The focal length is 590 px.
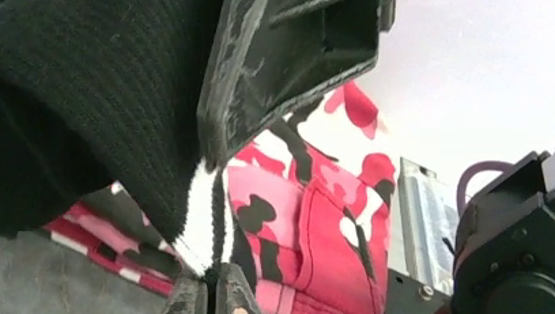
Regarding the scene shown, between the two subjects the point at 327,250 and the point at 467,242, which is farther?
the point at 327,250

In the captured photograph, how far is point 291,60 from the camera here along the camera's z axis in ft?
0.502

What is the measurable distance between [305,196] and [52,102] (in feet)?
0.961

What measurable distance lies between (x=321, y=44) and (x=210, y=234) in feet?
0.224

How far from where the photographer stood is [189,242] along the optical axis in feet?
0.410

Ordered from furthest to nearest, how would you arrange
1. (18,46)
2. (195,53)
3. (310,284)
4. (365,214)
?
(365,214) → (310,284) → (195,53) → (18,46)

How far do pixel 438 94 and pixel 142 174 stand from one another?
0.517m

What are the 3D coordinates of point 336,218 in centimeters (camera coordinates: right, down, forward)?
(3.9, 4.2, 40.5)

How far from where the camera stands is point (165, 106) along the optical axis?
0.125 metres

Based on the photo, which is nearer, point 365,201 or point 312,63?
point 312,63

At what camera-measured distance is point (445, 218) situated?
569mm

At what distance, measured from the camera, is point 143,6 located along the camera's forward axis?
0.127 meters

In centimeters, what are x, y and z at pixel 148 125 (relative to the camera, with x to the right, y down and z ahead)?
(-2.7, -0.6, 12.1)

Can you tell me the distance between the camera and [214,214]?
0.133 m

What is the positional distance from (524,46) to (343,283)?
0.337m

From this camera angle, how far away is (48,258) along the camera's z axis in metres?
0.312

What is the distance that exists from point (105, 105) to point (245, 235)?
234 millimetres

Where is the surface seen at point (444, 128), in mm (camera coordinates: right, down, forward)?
(166, -27, 615)

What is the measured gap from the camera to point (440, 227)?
547 millimetres

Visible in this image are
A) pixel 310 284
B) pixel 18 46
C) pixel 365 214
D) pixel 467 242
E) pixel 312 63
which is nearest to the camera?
pixel 18 46

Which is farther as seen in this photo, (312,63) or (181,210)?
(312,63)

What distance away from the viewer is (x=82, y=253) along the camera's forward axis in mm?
324
